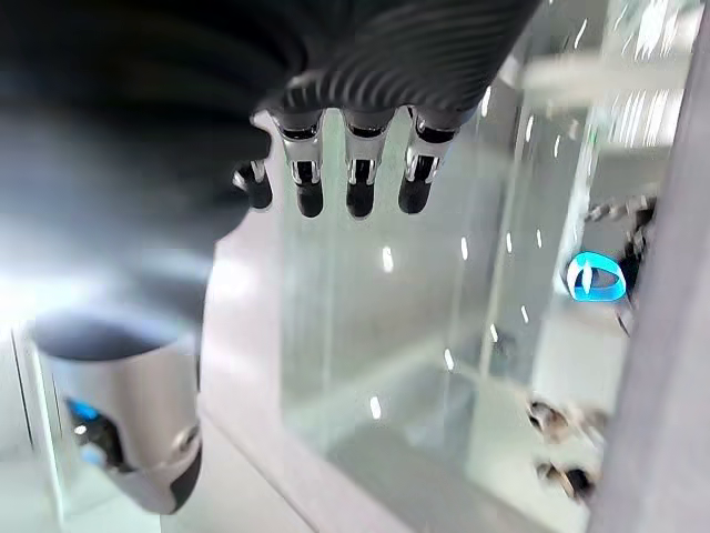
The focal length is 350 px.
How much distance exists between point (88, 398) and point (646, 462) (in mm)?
534

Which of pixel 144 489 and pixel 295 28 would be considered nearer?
pixel 295 28

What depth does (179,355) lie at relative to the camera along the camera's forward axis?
13.1cm

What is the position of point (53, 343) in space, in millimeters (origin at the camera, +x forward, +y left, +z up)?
(96, 77, -17)

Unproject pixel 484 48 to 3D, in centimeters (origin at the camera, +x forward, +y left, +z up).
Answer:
(7.9, -3.3, 5.3)

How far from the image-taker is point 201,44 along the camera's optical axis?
0.192 feet

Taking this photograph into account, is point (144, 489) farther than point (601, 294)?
No

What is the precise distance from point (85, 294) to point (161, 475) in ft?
0.53

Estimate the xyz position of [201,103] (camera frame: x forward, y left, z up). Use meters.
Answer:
(0.060, 0.023, 0.030)

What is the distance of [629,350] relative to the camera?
15.47 inches

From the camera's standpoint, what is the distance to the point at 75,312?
84 mm

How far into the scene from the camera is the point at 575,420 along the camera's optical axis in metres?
0.44

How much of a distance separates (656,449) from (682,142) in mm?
324

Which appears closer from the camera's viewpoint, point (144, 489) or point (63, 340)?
point (63, 340)

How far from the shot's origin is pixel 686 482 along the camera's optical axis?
36.2cm

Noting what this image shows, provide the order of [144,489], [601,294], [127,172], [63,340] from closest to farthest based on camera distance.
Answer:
[127,172]
[63,340]
[144,489]
[601,294]

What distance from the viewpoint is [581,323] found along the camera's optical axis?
432mm

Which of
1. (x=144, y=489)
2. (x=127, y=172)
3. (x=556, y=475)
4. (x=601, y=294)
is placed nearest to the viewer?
(x=127, y=172)

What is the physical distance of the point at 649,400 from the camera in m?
0.38

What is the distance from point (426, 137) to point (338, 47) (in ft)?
0.18

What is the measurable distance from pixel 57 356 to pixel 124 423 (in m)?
0.05

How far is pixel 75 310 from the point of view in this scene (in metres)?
0.08

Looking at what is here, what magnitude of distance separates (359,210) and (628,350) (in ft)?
1.30
